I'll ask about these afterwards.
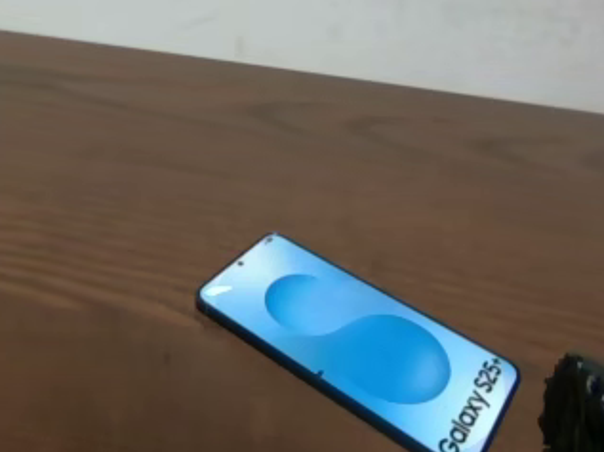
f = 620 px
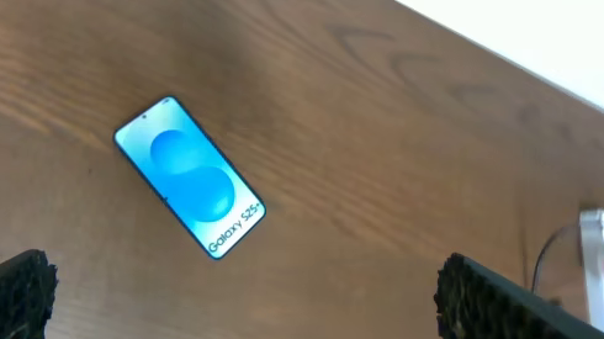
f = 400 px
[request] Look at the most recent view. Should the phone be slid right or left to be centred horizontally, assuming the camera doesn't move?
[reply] Right
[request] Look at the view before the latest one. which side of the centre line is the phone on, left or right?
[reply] Right
